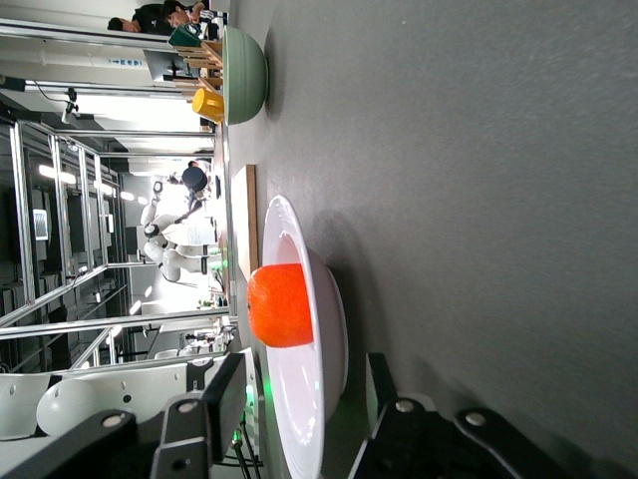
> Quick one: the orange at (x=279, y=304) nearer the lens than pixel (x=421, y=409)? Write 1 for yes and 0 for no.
0
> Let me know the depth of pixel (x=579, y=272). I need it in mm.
99 mm
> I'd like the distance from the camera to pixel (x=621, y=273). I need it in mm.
89 mm
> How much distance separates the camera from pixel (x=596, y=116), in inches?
3.7 in
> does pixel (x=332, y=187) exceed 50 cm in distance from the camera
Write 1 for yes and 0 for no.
0
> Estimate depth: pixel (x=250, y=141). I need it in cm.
75.7 cm
